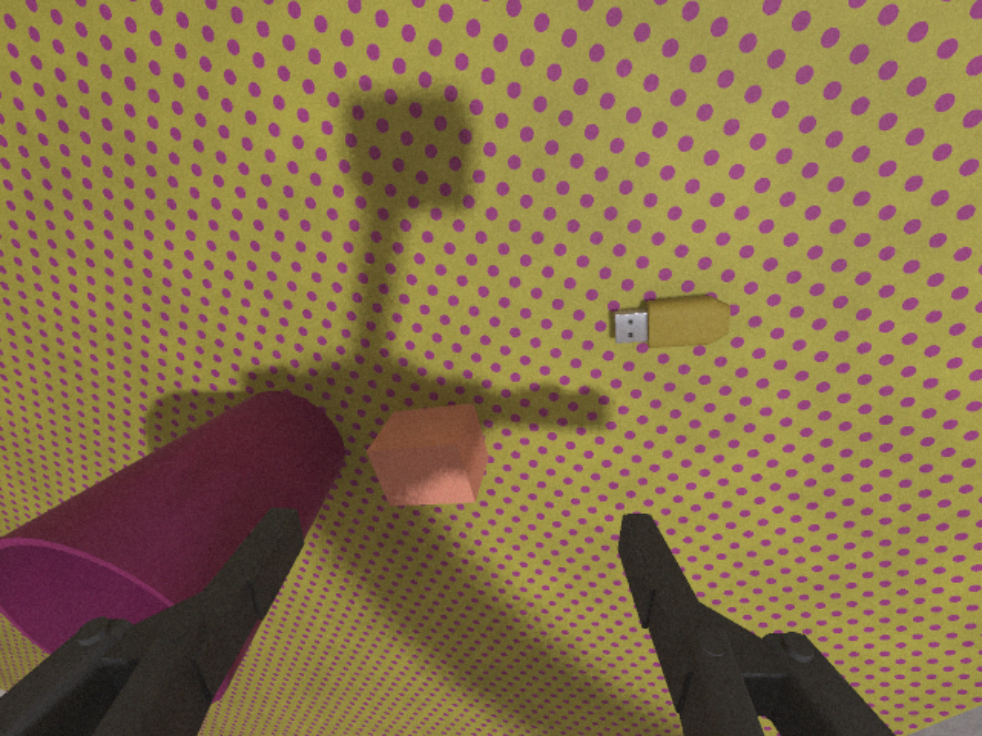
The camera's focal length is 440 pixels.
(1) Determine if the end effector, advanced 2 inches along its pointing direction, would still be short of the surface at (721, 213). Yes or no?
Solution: yes
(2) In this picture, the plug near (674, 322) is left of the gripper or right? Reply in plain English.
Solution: Compared with the jaws, the plug near (674, 322) is off to the right.
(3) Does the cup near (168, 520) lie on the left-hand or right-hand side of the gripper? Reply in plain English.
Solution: The cup near (168, 520) lies to the gripper's left.
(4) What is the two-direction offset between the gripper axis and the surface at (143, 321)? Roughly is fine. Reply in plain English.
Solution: For a straight-on approach to the surface at (143, 321), shift the end effector 7 inches to the left and 1 inch up.
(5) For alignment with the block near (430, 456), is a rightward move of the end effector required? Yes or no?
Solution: no
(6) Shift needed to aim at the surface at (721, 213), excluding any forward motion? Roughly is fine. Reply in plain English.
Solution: Pointing the fingers straight at the surface at (721, 213) calls for a shift of 3 inches to the right and 3 inches up.
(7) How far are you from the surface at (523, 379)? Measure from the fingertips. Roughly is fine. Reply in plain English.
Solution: Right now, the surface at (523, 379) is 4 inches from the gripper tips.
